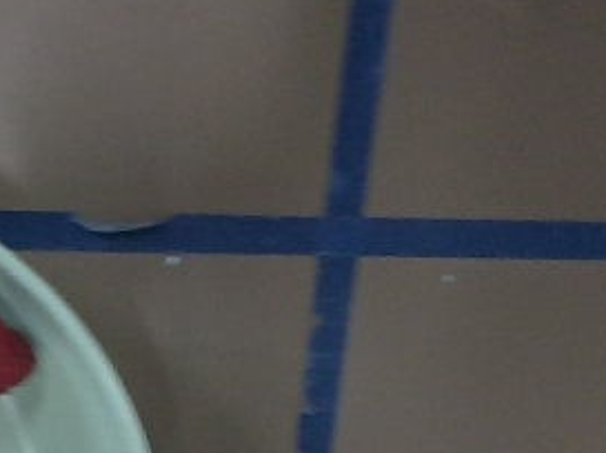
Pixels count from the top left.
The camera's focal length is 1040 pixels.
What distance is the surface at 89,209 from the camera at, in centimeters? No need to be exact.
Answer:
About 24 cm.
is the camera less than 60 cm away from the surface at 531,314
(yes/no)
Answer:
Yes.
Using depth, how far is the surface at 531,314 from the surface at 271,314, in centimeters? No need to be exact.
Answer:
About 7 cm.
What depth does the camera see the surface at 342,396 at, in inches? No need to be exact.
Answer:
About 10 in.
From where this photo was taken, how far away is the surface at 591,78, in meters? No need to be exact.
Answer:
About 0.25 m.
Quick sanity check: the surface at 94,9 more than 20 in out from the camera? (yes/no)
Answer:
No.
